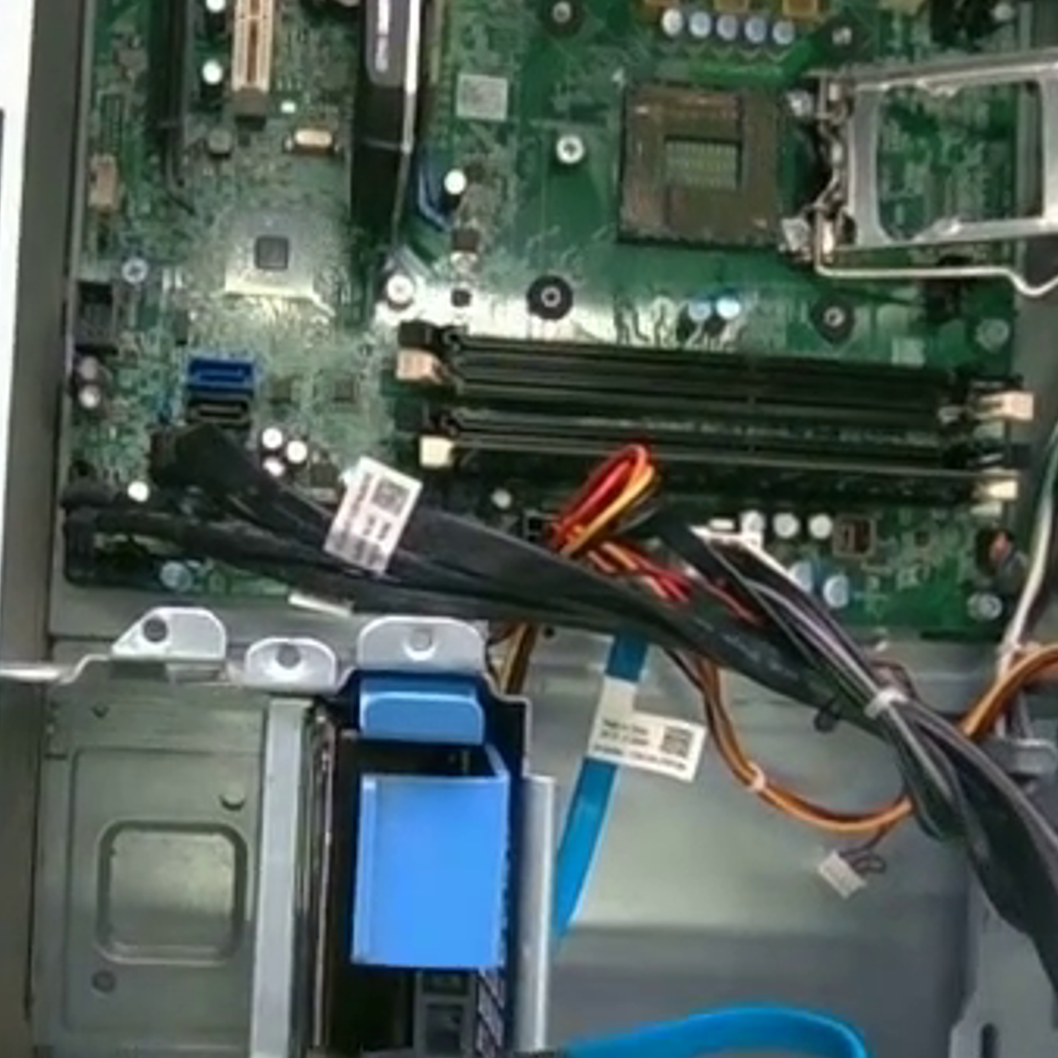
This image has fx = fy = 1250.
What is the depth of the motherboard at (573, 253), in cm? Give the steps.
Real size ≈ 22.3 cm
Edges: (79, 253), (950, 253)
Apparent size = 950 − 79 = 871 px
Distance = focal length × real size ÷ apparent size = 1250 × 22.3 ÷ 871 = 32.0 cm
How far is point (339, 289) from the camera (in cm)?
31.3
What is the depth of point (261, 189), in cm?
31.3
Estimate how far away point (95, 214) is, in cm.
30.9
